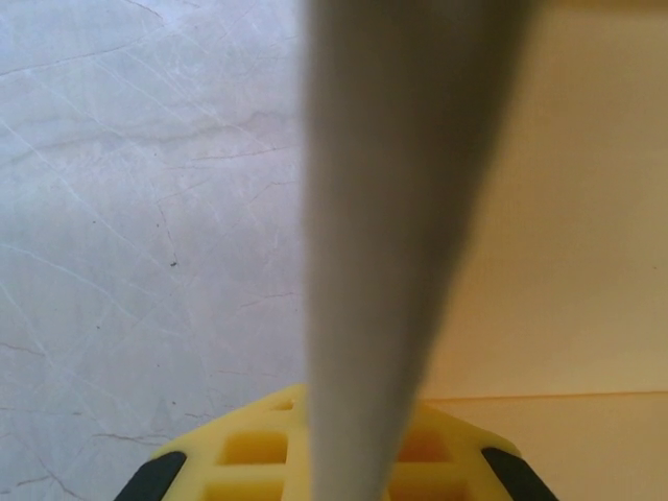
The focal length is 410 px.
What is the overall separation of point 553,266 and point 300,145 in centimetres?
9.5

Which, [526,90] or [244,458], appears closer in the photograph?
[244,458]

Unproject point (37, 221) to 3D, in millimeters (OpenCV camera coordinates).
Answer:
(-107, -11, 149)

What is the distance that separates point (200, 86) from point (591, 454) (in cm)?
18.5

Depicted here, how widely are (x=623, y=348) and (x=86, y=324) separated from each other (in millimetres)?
162

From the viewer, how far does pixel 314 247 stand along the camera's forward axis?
0.132m

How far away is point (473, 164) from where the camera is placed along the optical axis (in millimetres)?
134

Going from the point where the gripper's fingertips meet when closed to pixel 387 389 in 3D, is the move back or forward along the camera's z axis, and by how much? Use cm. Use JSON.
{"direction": "forward", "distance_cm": 1.8}

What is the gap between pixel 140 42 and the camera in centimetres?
17.7

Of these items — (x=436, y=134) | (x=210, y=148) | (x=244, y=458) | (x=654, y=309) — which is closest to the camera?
(x=244, y=458)

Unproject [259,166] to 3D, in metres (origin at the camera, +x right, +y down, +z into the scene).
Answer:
(-0.025, -0.032, 0.152)

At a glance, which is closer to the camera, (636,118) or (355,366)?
(355,366)

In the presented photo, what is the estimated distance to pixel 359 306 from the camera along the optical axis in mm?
118

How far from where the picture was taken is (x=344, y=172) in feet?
0.436

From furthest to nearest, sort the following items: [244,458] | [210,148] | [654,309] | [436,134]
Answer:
[210,148] > [436,134] > [654,309] > [244,458]

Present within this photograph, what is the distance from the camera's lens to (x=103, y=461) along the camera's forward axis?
12.0cm

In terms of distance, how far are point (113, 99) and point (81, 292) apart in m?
0.082

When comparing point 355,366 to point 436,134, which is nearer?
point 355,366

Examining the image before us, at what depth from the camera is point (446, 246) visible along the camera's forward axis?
12.3 cm

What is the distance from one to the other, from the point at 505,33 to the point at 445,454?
0.494 ft

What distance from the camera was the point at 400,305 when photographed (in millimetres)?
117

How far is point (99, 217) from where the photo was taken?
148 millimetres

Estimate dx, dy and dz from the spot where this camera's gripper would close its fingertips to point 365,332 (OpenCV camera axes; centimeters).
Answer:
(1.0, -1.3, 2.3)

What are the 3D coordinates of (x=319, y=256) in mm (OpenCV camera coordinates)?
(-3, 1, 129)

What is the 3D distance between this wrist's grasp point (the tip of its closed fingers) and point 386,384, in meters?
0.023

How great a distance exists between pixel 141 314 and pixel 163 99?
0.290 feet

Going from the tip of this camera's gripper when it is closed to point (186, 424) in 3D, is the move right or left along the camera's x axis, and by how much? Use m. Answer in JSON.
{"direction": "left", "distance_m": 0.043}
